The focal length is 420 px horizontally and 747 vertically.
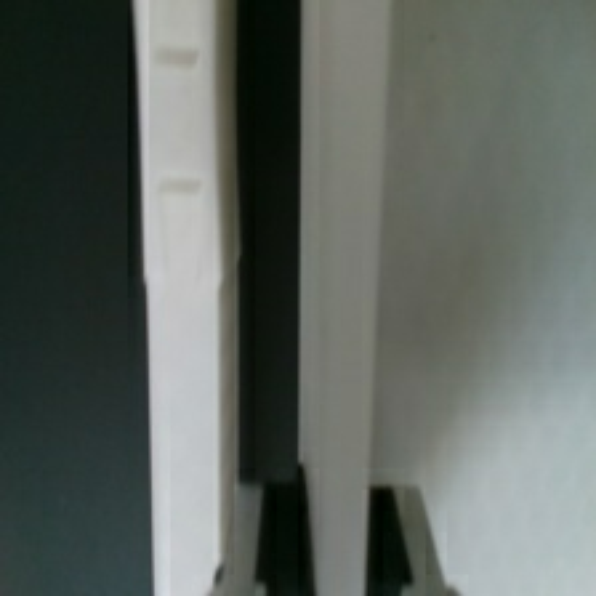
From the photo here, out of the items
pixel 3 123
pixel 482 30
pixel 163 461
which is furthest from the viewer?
pixel 3 123

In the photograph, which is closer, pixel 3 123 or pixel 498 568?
pixel 498 568

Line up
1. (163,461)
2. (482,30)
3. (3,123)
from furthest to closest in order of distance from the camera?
(3,123) → (163,461) → (482,30)

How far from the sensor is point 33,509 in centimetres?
16.0

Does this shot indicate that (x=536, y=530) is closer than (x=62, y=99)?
Yes

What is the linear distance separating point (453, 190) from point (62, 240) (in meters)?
0.13

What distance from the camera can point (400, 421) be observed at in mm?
110

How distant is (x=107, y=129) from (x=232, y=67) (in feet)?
0.15

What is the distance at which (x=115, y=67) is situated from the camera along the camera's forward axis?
0.461 feet

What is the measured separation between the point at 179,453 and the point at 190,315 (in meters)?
0.02

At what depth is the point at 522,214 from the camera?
10.3cm

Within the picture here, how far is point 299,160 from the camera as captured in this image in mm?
140

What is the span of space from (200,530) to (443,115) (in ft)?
0.31

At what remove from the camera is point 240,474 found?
0.15 metres

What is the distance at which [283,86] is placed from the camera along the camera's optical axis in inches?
5.42

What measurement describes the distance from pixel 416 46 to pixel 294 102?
48 mm

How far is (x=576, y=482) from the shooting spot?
0.11 metres

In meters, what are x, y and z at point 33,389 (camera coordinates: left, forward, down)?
(0.099, 0.154, 0.020)

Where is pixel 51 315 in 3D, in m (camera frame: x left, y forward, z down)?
(0.090, 0.151, 0.004)

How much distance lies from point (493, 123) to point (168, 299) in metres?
0.09

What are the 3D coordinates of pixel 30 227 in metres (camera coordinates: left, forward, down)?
(0.095, 0.148, -0.013)

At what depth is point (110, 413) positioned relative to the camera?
0.15 metres

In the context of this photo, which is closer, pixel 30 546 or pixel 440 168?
pixel 440 168
